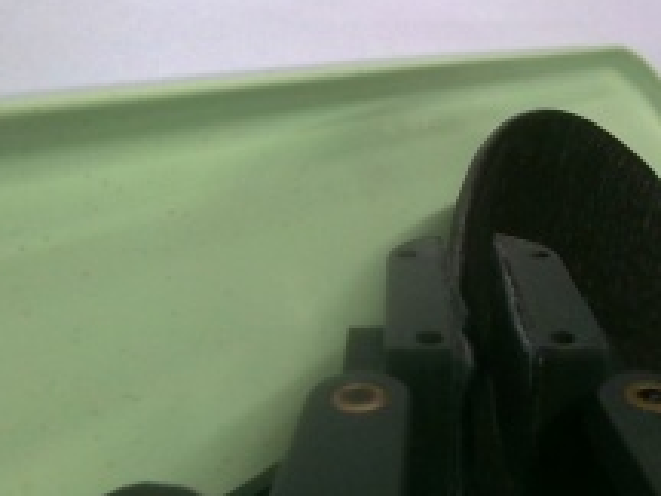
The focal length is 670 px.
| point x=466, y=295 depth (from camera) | 10 cm |
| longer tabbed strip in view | no |
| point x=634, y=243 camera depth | 21 cm |
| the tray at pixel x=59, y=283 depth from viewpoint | 12 cm |
